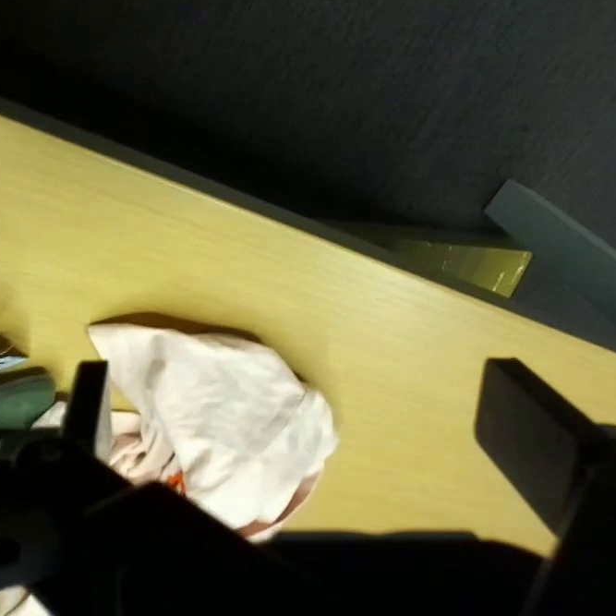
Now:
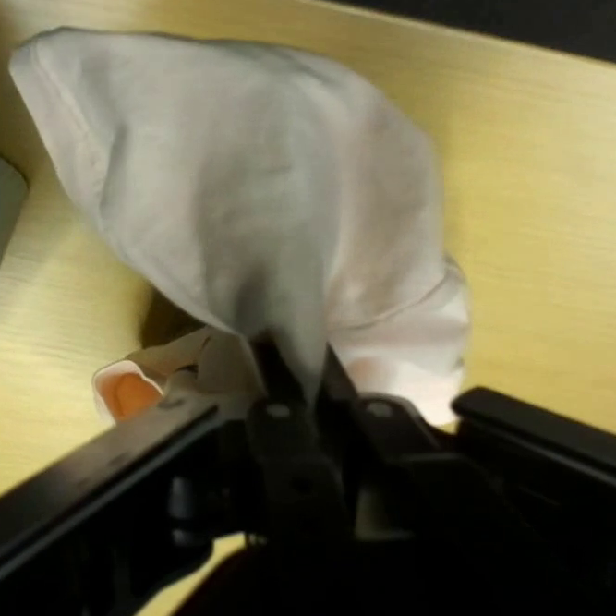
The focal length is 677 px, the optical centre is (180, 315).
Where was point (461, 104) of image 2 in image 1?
[120, 219]
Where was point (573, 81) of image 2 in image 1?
[227, 217]
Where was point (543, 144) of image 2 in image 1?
[198, 267]
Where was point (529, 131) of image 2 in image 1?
[186, 254]
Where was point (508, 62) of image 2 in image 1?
[166, 189]
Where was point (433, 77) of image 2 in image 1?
[93, 189]
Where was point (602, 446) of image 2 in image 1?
on the gripper
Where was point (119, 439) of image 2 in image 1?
on the gripper
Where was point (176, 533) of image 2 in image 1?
on the gripper
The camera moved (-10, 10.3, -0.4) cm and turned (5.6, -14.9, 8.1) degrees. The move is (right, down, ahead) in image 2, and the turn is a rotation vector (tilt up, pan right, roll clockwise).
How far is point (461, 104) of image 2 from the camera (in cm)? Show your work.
Same point in image 1: (120, 219)
Lens distortion: small
With the camera's turn undone = (120, 219) rotated by (-5.6, 14.9, -8.1) degrees = (288, 282)
Disparity in y = 282 - 104 = 178 px
Pixels from centre = 282 - 315 = -33 px
Depth = (focal length * move down - pixels from centre * move ahead) / disparity = (677 * 10.3 - (-33) * (-0.4)) / 178 = (6973.1 - 13.2) / 178 = 6959.9 / 178 = 39.1 cm
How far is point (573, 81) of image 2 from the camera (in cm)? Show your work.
Same point in image 1: (227, 217)
Lens distortion: small
With the camera's turn undone = (227, 217) rotated by (-5.6, 14.9, -8.1) degrees = (399, 262)
Disparity in y = 262 - 81 = 181 px
Pixels from centre = 262 - 315 = -53 px
Depth = (focal length * move down - pixels from centre * move ahead) / disparity = (677 * 10.3 - (-53) * (-0.4)) / 181 = (6973.1 - 21.2) / 181 = 6951.9 / 181 = 38.4 cm
